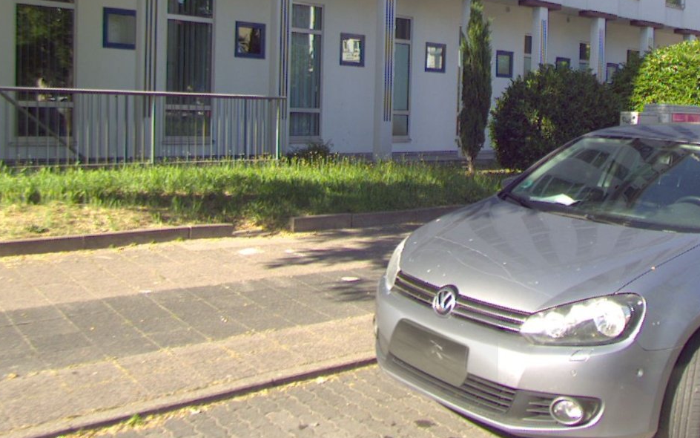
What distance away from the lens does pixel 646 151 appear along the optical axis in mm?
4918

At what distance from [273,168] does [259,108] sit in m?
4.01

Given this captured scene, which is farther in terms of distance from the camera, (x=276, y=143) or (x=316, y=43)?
(x=316, y=43)

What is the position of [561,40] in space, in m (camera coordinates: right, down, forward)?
(5.74, -4.63, 19.22)

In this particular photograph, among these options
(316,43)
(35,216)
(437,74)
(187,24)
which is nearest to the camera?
(35,216)

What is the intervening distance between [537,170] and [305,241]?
3.40 metres

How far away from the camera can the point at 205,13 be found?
13400 mm

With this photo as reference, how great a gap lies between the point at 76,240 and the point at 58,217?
49cm

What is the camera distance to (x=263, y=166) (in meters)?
10.5

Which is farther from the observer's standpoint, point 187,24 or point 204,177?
point 187,24

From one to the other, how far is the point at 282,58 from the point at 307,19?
2.20m

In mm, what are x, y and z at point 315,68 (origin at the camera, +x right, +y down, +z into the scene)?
(-699, -2968, 14955)

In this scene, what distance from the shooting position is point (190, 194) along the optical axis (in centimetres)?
860

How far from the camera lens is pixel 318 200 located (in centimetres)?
875

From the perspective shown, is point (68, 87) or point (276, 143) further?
point (276, 143)

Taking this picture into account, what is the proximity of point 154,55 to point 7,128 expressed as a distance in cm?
252

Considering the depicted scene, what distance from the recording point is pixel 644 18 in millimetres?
19297

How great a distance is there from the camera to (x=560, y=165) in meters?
4.66

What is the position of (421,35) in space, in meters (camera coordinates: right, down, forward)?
(1.63, -3.98, 16.27)

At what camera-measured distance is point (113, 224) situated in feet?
23.7

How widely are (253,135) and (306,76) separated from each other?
5.61ft

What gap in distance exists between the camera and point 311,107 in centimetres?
1484

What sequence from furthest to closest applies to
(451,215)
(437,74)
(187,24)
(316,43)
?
(437,74)
(316,43)
(187,24)
(451,215)
